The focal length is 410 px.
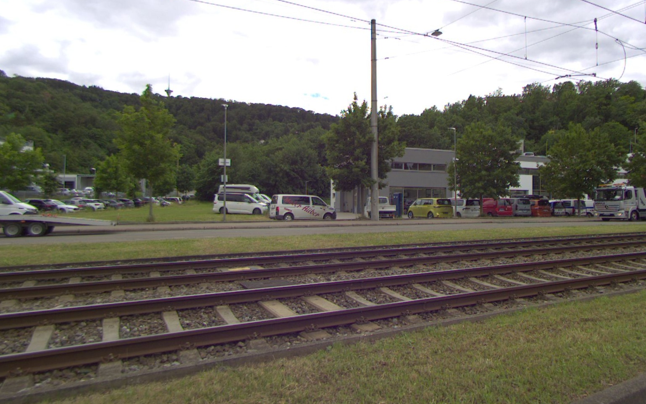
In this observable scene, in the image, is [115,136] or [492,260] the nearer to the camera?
[492,260]

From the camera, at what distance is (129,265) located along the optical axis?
799cm

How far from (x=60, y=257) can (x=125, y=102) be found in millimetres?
17126

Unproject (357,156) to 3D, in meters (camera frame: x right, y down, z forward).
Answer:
(2.38, -3.02, 28.50)

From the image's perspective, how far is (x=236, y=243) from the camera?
34.5 feet

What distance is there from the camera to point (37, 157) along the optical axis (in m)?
35.6

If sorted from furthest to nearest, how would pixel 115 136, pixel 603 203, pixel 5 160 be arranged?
pixel 5 160 > pixel 603 203 > pixel 115 136

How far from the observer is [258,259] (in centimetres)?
914

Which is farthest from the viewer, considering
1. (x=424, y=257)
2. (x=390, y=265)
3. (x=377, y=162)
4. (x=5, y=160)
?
(x=5, y=160)

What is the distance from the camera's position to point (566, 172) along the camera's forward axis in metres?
38.4

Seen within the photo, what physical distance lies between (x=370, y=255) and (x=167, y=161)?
1599cm

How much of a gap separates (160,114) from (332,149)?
10.9 m

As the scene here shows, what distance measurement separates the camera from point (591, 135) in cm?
3602

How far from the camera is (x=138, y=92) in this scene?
23.2m

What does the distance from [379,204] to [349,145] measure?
586cm

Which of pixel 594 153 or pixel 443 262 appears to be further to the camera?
pixel 594 153

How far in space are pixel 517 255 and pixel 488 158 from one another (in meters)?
24.1

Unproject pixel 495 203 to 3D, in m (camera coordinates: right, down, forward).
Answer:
(15.26, 0.07, 36.14)

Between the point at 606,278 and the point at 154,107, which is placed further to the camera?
the point at 154,107

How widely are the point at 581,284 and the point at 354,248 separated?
4.93 meters

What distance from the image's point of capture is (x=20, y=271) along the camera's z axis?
7212 millimetres

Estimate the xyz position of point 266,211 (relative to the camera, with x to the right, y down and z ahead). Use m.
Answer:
(-4.90, 0.79, 35.85)

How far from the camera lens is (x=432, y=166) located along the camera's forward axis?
51838 millimetres
